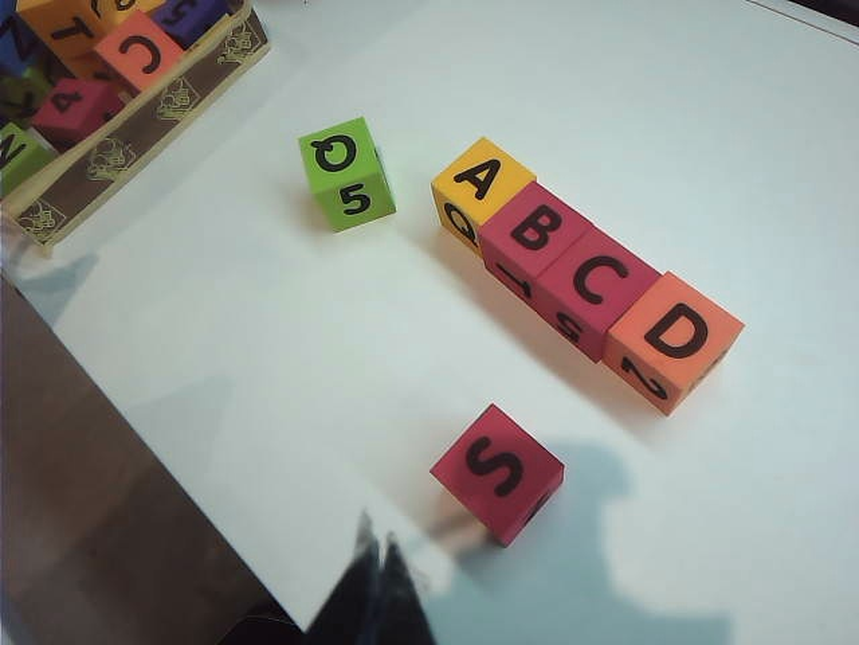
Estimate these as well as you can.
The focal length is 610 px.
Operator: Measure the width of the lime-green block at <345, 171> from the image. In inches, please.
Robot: Approx. 2.0in
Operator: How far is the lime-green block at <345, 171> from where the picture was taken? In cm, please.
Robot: Approx. 41.7cm
